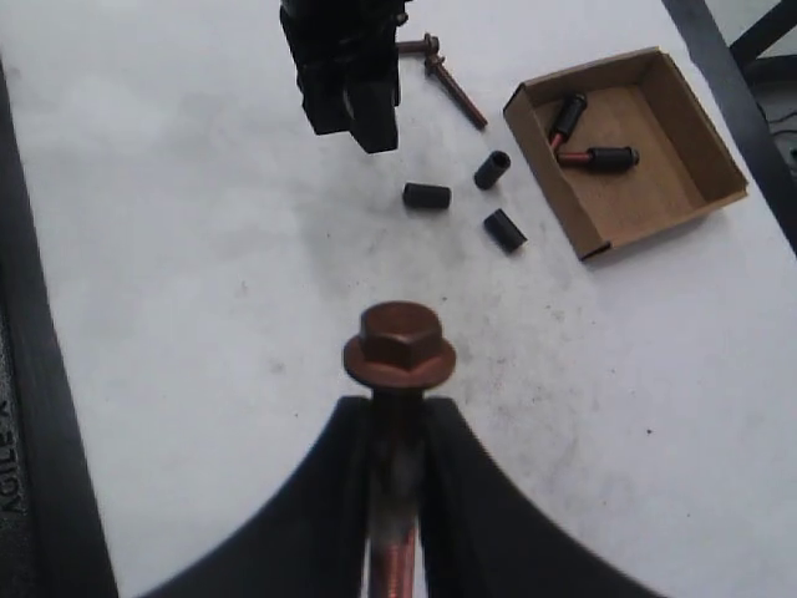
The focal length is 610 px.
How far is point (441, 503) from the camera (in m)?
0.088
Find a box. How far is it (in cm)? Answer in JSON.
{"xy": [645, 109], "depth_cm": 56.6}
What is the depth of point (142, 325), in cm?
39.7
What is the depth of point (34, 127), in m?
0.421
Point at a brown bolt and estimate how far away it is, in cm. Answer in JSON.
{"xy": [432, 61], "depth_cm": 50.6}
